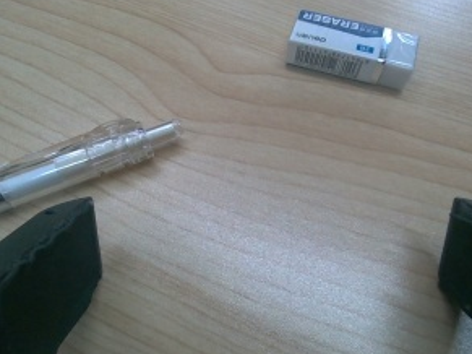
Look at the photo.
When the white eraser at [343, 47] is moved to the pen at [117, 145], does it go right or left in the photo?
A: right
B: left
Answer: B
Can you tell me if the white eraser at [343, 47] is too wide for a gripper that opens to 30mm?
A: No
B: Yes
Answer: A
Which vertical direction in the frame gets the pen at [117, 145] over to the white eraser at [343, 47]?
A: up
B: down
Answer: A
